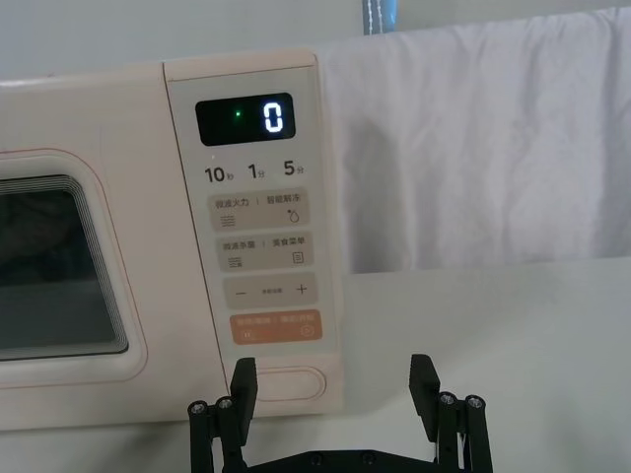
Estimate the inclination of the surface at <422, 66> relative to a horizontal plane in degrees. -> 89 deg
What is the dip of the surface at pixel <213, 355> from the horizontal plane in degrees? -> 89 deg
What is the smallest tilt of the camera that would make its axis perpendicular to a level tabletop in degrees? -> 70 deg
